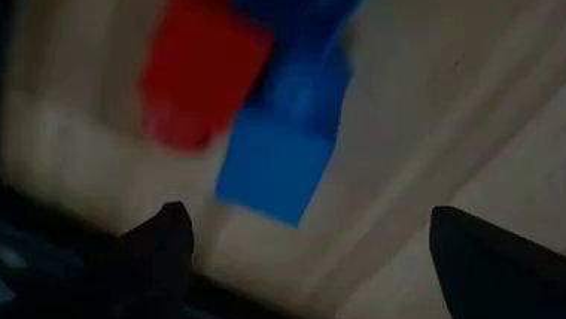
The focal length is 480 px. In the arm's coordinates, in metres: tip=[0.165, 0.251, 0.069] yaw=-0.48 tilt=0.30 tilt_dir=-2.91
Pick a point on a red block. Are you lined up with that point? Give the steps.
Red block: at (200, 57)
Where the gripper would land: (344, 135)
Offset right in the image ≈ -0.041 m
Offset up in the image ≈ 0.024 m
Image right, in the arm's axes = (cos(yaw), sin(yaw)) = (cos(-0.48), sin(-0.48)) = (0.887, -0.462)
Image up, in the arm's axes = (-sin(yaw), cos(yaw)) = (0.462, 0.887)
Move = offset right × image right + offset up × image up = -0.041 × (0.887, -0.462) + 0.024 × (0.462, 0.887) = (-0.025, 0.040) m
Goal = tip + move = (0.165, 0.251) + (-0.025, 0.040) = (0.140, 0.291) m
Distance to move = √((-0.025)² + 0.040²) = 0.047 m
Lined up (within 0.02 m)? 0.047 ≥ 0.02, so no
